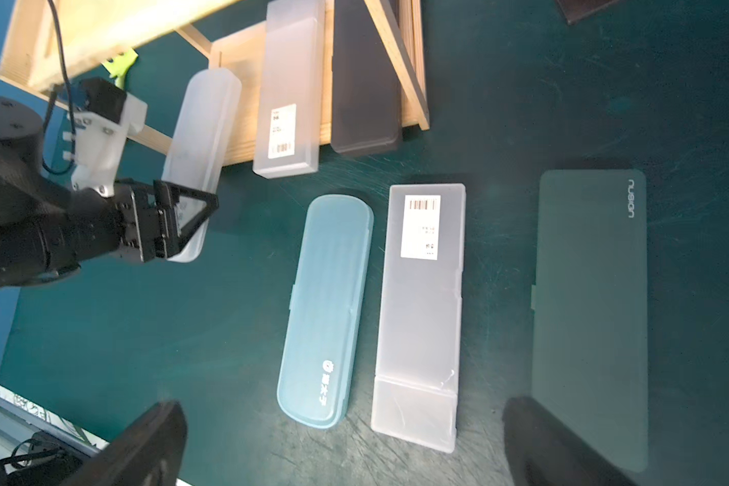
Question: For alignment with the frosted barcode case at (290, 102), what lateral step should the arm take? Roughly is fine.
Answer: Left by 5 cm.

Question: How much should the end effector move right or left, up or down, and forward or back to get to the black case at (365, 78)? Roughly is fine.
Answer: Right by 3 cm, up by 6 cm, forward by 32 cm.

Question: depth of the frosted barcode case at (290, 102)
Roughly is fine.
Answer: 39 cm.

Question: Would you need to slide right to line up with the dark green case at (589, 289)?
Answer: Yes.

Question: Tell me the along-axis distance from the gripper's tips to the dark green case at (589, 289). Roughly is fine.
Answer: 16 cm.

Question: wrist camera: gripper needs up or down to point at the frosted barcode case at (290, 102)?
Answer: Up.

